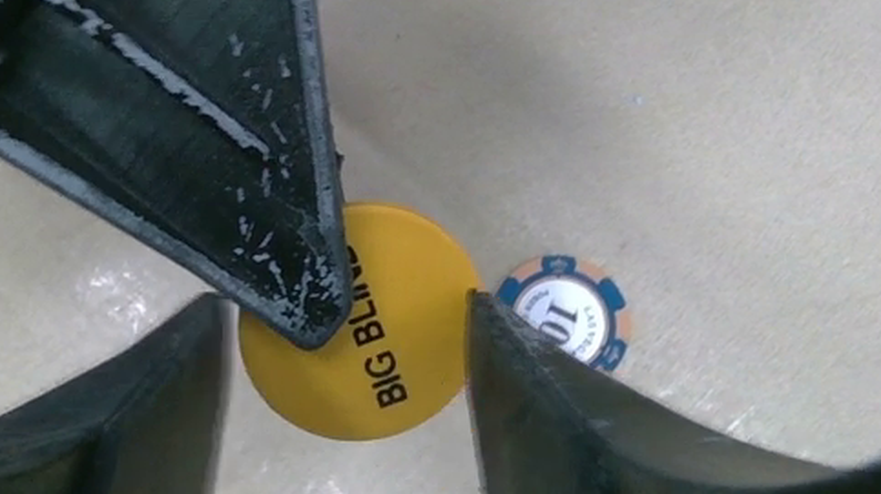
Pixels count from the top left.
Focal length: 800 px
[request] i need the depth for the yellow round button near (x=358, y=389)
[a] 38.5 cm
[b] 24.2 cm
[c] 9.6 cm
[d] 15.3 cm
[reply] [d]
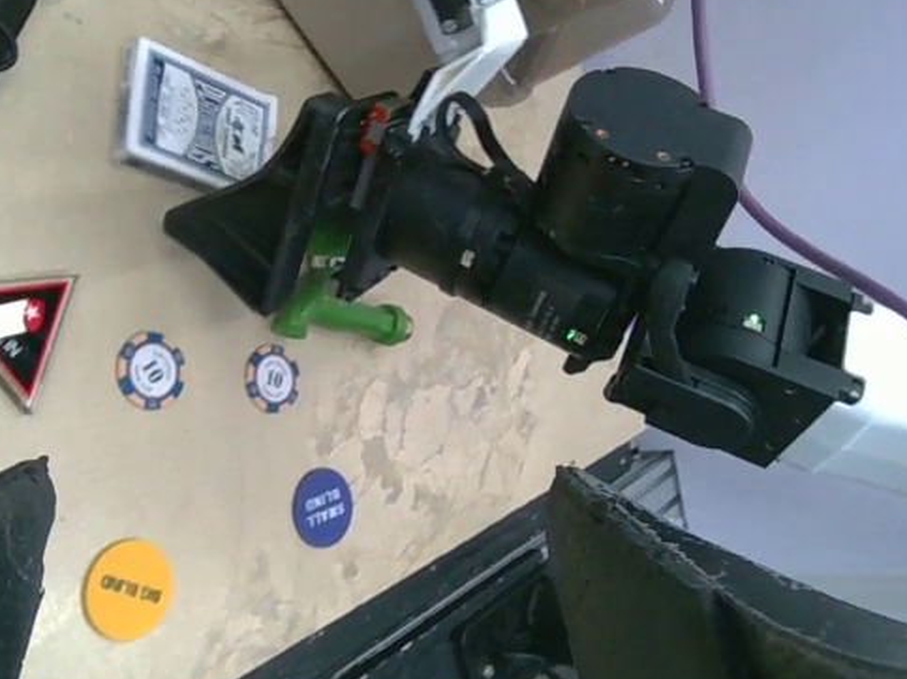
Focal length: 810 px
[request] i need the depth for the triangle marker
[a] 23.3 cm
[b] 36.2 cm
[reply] [b]
